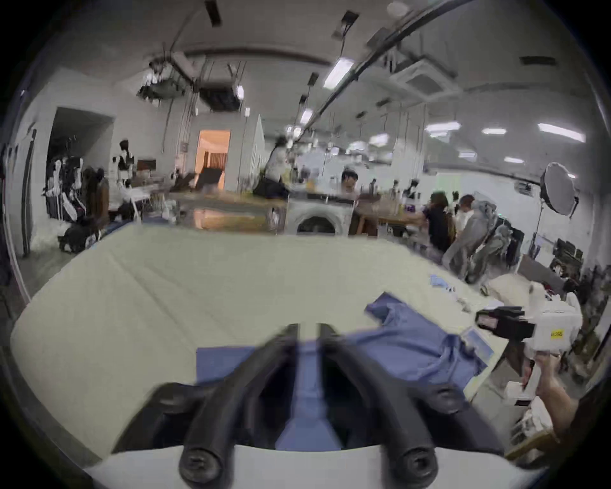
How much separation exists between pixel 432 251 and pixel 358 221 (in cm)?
74.8

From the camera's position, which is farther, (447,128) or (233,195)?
(447,128)

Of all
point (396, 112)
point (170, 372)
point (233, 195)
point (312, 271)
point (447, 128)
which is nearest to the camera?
point (170, 372)

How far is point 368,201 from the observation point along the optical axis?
73.52 inches

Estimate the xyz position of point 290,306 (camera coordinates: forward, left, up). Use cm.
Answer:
(48.9, 4.4, -17.2)

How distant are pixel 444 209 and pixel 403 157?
5564 mm

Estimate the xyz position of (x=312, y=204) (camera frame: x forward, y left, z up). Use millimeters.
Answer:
(1449, -59, 333)

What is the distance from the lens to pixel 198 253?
67.6 centimetres

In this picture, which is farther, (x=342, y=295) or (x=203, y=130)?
(x=203, y=130)

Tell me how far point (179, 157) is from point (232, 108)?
90.53 inches

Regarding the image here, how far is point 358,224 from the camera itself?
1678 millimetres

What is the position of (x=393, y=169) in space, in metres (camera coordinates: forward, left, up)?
(6.024, -3.334, 2.900)

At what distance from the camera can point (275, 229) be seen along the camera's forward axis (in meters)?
1.48

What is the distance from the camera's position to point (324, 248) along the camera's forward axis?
1017 mm

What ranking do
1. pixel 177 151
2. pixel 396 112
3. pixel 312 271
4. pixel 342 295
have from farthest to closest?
pixel 396 112
pixel 177 151
pixel 312 271
pixel 342 295

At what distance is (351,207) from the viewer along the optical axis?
1.53 m

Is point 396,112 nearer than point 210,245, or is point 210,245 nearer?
point 210,245

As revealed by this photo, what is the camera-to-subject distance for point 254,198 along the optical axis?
4.083 feet

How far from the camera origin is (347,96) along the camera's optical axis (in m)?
5.93

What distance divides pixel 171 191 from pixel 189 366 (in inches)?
44.73

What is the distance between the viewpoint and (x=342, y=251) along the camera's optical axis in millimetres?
1014

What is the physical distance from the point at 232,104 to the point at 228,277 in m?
5.95

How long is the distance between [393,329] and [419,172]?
24.393ft
